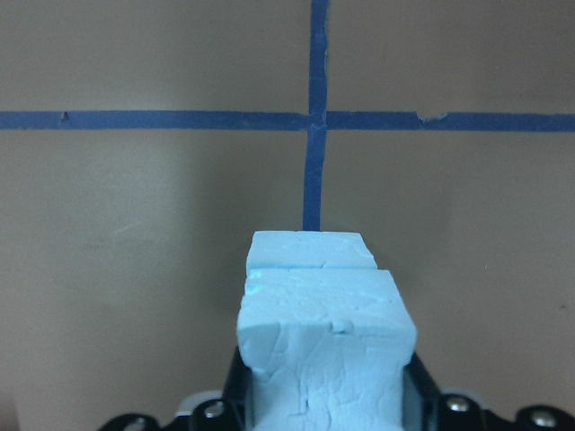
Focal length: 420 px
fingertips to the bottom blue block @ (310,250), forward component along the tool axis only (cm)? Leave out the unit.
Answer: 5.3
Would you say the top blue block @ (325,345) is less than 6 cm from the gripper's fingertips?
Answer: yes
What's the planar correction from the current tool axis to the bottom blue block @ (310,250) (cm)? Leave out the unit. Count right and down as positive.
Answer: (-0.3, -3.5)
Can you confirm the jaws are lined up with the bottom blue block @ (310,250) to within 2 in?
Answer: yes
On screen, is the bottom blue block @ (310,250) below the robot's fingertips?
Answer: no
